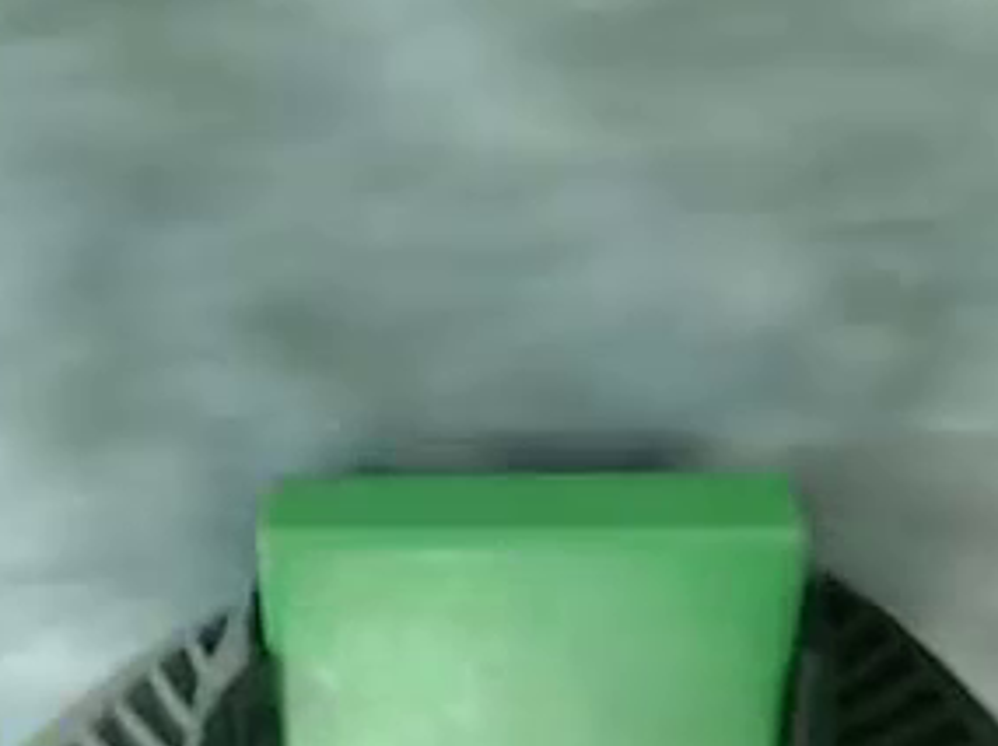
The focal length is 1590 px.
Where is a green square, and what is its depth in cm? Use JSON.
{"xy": [534, 663], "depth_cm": 10.9}
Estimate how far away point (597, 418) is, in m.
0.11
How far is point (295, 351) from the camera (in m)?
0.11
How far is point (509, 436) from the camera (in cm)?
11.0
